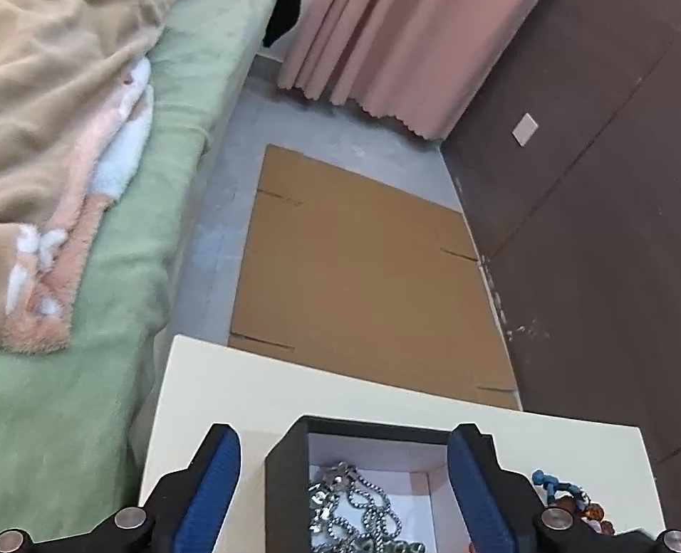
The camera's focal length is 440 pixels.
Does point x=655, y=159 or point x=523, y=225 sit farther from the camera?

point x=523, y=225

Which would the camera see as farther away: point x=253, y=218 or point x=312, y=167?

point x=312, y=167

Estimate the distance between the camera and point x=352, y=265.

99.1 cm

